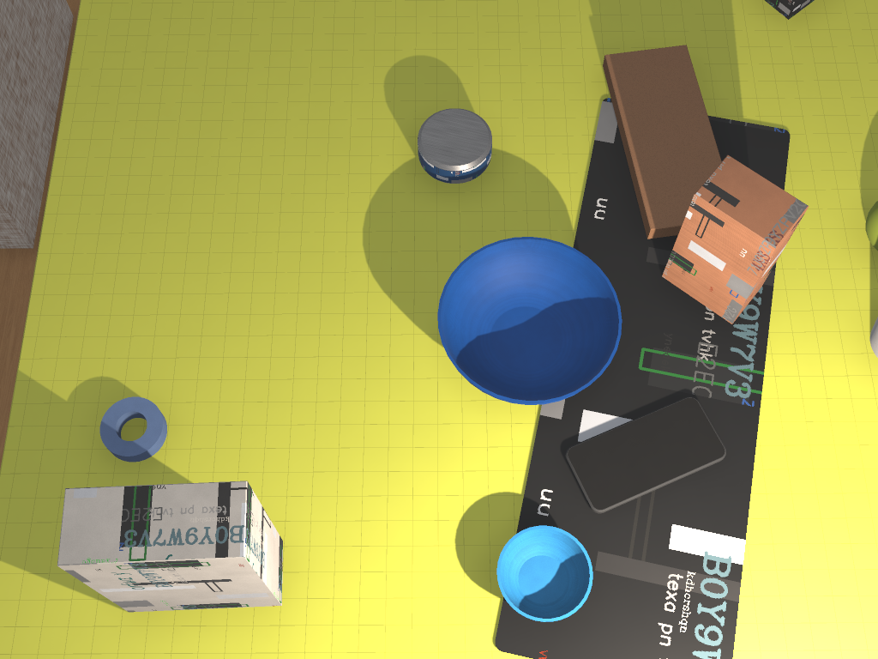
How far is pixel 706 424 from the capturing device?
43.48 inches

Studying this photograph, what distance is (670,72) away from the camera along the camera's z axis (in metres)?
1.270

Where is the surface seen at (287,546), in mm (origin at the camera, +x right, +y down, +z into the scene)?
(-150, 214, 1067)

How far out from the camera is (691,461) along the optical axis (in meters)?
1.088

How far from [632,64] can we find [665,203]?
19.2 cm

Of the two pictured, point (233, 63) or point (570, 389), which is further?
point (233, 63)

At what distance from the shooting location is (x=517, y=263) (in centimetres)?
116.0

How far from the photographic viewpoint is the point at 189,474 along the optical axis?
1.099m

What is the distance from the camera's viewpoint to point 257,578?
92.5cm

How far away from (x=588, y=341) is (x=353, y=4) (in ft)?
1.768

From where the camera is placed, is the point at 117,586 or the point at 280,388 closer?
the point at 117,586

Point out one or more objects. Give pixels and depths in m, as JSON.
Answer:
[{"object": "phone", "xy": [645, 454], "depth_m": 1.092}, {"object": "box", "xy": [662, 132], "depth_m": 1.236}]

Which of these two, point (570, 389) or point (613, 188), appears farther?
point (613, 188)

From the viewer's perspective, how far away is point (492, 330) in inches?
45.45

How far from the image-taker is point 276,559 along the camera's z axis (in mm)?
1020

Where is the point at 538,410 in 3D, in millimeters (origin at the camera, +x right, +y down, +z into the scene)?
(103, 84, 1124)

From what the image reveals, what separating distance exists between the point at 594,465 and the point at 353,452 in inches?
9.66

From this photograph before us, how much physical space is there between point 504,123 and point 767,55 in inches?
13.25
